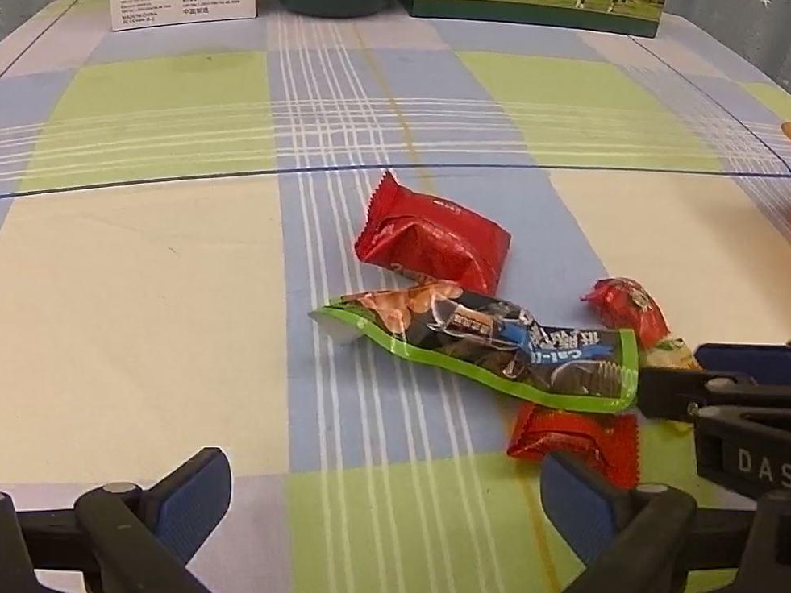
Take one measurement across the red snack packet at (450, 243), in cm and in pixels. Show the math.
Physical size ≈ 5.9 cm
Endpoints: (368, 214), (503, 262)
Size in pixels = √((503 − 368)² + (262 − 214)²) = 143 px
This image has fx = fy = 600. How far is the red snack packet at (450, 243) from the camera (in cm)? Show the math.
Depth = focal length × physical size / size in pixels = 600 × 5.9 / 143 = 24.8 cm
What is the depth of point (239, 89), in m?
0.37
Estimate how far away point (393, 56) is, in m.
0.42
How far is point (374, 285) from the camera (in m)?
0.25
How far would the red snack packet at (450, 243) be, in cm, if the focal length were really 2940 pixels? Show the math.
Depth = focal length × physical size / size in pixels = 2940 × 5.9 / 143 = 121.3 cm
